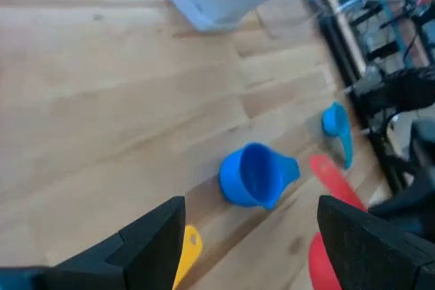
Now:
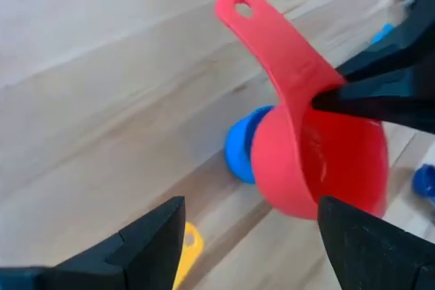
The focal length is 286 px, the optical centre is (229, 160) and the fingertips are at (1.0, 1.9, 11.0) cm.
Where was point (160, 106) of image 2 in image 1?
[174, 132]
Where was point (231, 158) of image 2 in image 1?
[225, 180]
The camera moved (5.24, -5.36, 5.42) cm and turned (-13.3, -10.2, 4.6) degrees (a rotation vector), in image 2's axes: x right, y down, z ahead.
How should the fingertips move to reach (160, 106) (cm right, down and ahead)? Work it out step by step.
Same point in image 1: (174, 132)
Lens distortion: small
Corrected for the turn = (174, 132) rotated by (13.3, 10.2, -4.6) degrees = (219, 66)
Disparity in x = 219 - 160 = 59 px
Pixels from centre = 219 - 229 = -10 px
Depth = (focal length * move right - pixels from centre * move ahead) / disparity = (286 * 5.24 - (-10) * 5.42) / 59 = (1498.64 - (-54.2)) / 59 = 1552.84 / 59 = 26.3 cm
Right of the camera = (x - centre x) * depth / focal length = (160 - 229) * 26.3 / 286 = -6.3 cm
Down from the camera = (y - centre y) * depth / focal length = (106 - 160) * 26.3 / 286 = -5.0 cm
Offset = (right, down, depth) - fingertips = (-6.3, -5.0, 26.3) - (1.0, 1.9, 11.0) = (-7.3, -6.9, 15.3) cm
Would closing now pinch that exact spot? no
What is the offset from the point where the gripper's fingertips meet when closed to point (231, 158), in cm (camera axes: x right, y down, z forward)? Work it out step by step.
Same point in image 1: (225, 180)
Lens distortion: small
Corrected for the turn = (225, 180) rotated by (13.3, 10.2, -4.6) degrees = (276, 111)
Disparity in y = 111 - 158 = -47 px
Pixels from centre = 111 - 160 = -49 px
Depth = (focal length * move down - pixels from centre * move ahead) / disparity = (286 * (-5.36) - (-49) * 5.42) / (-47) = (-1532.96 - (-265.58)) / (-47) = -1267.38 / (-47) = 27.0 cm
Right of the camera = (x - centre x) * depth / focal length = (231 - 229) * 27.0 / 286 = 0.2 cm
Down from the camera = (y - centre y) * depth / focal length = (158 - 160) * 27.0 / 286 = -0.2 cm
Offset = (right, down, depth) - fingertips = (0.2, -0.2, 27.0) - (1.0, 1.9, 11.0) = (-0.8, -2.1, 16.0) cm
Would closing now pinch that exact spot? no
